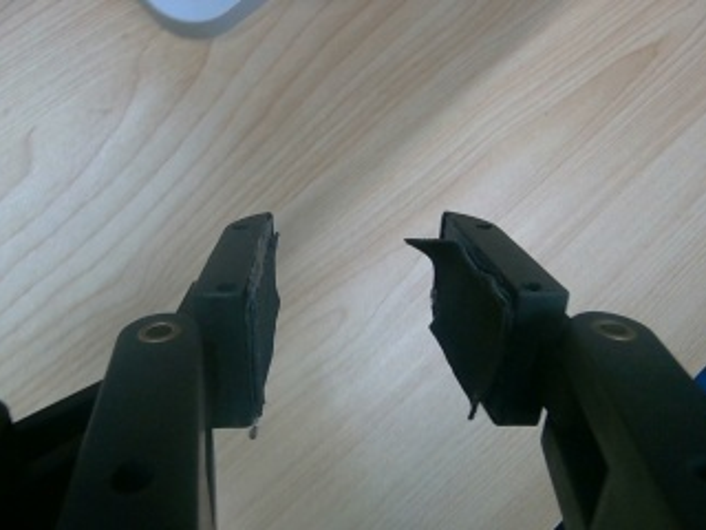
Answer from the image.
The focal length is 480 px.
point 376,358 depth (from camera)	0.20 meters
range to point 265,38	0.20 meters
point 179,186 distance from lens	0.19 meters
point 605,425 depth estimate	0.06 meters
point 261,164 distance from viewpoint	0.19 meters
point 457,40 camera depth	0.21 meters
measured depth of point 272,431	0.19 meters
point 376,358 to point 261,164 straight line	0.09 meters
